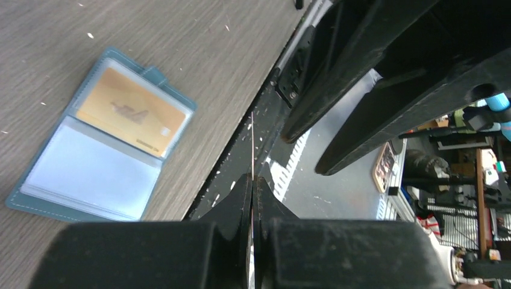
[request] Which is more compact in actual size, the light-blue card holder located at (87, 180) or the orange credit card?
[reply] orange credit card
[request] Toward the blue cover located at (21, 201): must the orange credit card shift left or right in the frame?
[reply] left
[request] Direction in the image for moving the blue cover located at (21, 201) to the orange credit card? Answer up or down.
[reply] up
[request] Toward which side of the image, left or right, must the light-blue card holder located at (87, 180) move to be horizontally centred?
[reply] right
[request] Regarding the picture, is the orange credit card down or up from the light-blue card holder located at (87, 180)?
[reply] up
